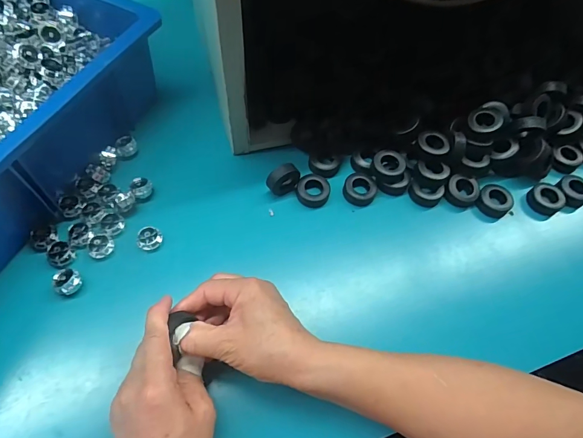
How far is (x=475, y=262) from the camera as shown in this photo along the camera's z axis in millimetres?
425

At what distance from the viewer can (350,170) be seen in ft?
1.561

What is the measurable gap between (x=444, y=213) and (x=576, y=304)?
0.655ft

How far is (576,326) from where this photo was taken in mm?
466

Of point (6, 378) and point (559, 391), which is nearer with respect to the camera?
point (559, 391)

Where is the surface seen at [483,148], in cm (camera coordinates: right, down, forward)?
(23.6, -8.7, 47.3)

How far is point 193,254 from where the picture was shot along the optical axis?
40.6 centimetres

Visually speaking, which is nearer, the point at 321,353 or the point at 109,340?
the point at 321,353

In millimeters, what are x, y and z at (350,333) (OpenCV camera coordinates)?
(58, 112, 375)

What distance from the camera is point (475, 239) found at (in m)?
0.444

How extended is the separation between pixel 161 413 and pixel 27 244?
0.813 ft

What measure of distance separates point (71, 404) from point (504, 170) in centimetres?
58.3

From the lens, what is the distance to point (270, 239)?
41.8 cm

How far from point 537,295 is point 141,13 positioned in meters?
0.559

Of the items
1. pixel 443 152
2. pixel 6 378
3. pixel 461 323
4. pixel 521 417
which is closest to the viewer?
pixel 521 417

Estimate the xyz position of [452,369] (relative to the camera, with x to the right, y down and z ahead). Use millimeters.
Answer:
(123, 115, 293)

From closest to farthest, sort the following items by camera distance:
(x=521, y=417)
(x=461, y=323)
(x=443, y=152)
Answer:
1. (x=521, y=417)
2. (x=461, y=323)
3. (x=443, y=152)

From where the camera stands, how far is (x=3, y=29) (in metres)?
0.424

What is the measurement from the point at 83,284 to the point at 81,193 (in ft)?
0.355

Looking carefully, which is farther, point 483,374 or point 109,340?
point 109,340

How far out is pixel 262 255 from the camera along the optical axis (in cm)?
40.8

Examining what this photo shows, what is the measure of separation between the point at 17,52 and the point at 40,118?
0.127m

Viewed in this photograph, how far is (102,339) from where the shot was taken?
35.7cm
